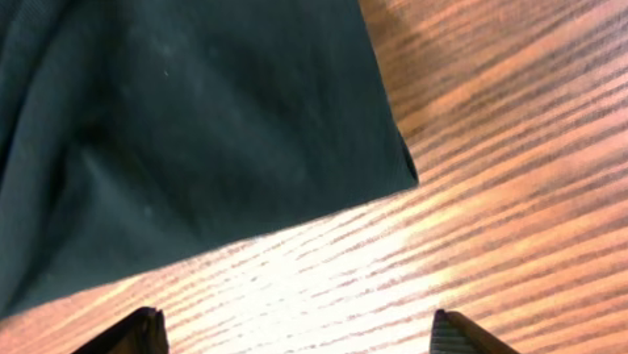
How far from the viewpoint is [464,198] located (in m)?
0.13

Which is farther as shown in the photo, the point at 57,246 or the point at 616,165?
the point at 57,246

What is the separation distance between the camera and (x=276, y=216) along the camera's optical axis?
5.61 inches

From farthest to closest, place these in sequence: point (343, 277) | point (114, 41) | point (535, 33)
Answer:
point (343, 277) → point (114, 41) → point (535, 33)

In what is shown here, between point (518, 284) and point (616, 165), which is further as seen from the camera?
point (518, 284)

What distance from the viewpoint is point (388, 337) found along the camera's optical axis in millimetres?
161

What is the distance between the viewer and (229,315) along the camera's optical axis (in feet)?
0.57

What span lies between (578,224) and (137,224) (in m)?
0.14

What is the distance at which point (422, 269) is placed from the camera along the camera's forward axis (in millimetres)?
143

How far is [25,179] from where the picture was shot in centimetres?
15.3

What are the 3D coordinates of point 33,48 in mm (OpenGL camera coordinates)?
(-90, 41, -131)

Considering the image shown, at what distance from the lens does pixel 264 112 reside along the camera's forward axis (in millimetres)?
125

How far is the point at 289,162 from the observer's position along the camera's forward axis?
132 mm

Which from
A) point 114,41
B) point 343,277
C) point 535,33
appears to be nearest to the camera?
point 535,33

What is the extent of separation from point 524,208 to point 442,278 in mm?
35

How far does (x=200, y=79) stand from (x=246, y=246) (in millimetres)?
63

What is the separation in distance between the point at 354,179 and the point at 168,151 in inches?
2.45

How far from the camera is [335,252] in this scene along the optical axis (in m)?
0.15

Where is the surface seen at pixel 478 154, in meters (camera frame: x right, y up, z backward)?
(0.046, 0.006, -0.121)

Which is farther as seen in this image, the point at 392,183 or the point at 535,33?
the point at 392,183

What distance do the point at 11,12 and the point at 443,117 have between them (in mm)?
135

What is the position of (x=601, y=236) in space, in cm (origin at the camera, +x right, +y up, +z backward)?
(8.2, -1.7, -12.5)

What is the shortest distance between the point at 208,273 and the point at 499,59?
0.12m
